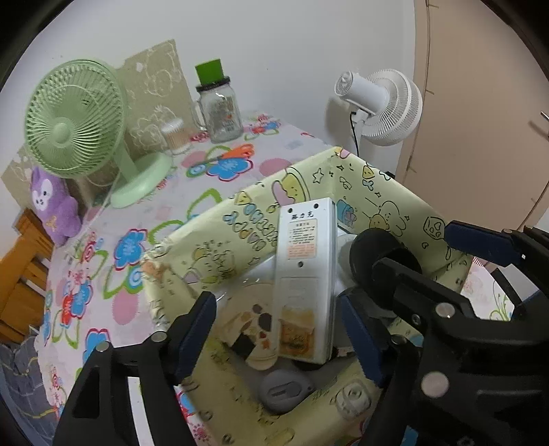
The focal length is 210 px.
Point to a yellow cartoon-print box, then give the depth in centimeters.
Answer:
(247,220), 16.5 centimeters

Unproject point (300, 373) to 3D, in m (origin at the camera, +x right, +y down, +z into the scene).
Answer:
(0.020, 0.110, 0.148)

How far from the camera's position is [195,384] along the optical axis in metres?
0.083

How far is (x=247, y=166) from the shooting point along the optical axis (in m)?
0.342

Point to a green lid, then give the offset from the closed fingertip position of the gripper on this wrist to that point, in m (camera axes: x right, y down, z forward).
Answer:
(210,72), offset (-0.127, -0.356, 0.163)

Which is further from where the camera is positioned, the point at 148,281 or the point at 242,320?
the point at 242,320

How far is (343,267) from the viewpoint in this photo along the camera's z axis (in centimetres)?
16.3

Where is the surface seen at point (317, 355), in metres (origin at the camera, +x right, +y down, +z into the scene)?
(0.028, 0.078, 0.125)

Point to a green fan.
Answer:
(79, 124)

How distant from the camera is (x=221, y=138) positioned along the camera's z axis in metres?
0.405

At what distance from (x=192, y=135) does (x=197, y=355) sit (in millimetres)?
540

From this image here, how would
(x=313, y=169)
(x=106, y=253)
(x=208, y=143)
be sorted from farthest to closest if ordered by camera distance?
(x=208, y=143), (x=106, y=253), (x=313, y=169)

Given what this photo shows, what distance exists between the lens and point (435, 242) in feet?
0.419

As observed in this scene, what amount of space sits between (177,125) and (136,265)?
319 millimetres

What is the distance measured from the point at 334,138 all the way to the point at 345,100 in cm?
26.3

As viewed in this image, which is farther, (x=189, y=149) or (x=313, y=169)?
(x=189, y=149)

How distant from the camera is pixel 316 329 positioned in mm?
131

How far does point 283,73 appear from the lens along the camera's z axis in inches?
18.82

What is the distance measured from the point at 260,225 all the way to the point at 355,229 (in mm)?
99

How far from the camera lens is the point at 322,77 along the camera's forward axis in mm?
538

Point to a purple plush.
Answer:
(51, 206)
